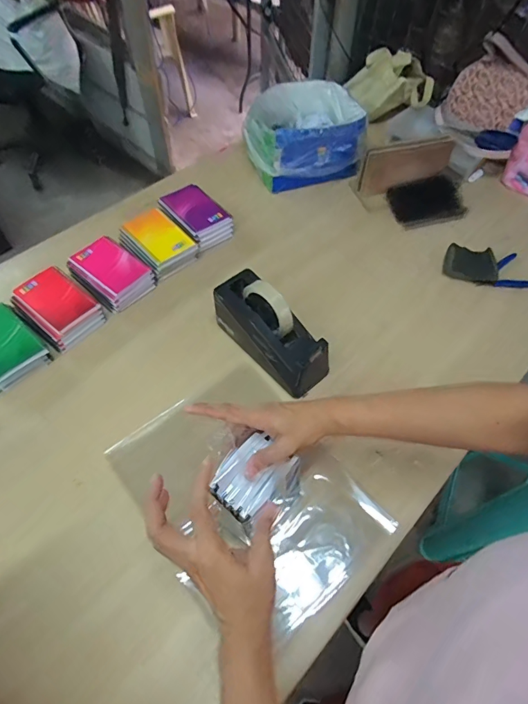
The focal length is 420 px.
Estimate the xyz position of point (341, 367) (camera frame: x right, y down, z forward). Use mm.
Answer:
(144, 28, 771)

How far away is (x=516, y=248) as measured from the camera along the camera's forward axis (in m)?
0.903

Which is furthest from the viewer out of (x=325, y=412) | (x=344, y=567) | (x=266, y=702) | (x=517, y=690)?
(x=344, y=567)

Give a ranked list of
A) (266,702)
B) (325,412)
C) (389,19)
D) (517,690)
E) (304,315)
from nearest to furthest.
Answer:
(517,690), (266,702), (325,412), (304,315), (389,19)

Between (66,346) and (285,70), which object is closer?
(66,346)

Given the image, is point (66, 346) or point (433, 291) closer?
point (66, 346)

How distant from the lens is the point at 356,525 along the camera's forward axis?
558 millimetres

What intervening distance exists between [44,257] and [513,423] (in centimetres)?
81.6

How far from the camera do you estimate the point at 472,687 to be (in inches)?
7.67

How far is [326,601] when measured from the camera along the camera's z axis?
1.659 feet

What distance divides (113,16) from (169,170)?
0.798m

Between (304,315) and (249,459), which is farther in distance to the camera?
(304,315)

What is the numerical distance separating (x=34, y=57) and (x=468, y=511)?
289.9 cm

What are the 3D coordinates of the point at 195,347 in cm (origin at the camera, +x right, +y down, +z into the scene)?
(-13.6, -0.9, 82.5)

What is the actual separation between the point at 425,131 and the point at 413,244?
402mm

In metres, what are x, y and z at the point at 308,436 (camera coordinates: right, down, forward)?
(0.048, 0.090, 0.444)

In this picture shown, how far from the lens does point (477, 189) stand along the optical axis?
1.008 m

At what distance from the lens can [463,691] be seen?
19.5 centimetres

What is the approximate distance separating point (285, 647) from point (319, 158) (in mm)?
886

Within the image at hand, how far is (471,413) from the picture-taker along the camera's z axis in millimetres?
404

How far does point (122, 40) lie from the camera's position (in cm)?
217.1

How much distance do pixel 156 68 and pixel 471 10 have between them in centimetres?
175.3

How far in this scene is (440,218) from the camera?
95.0 cm
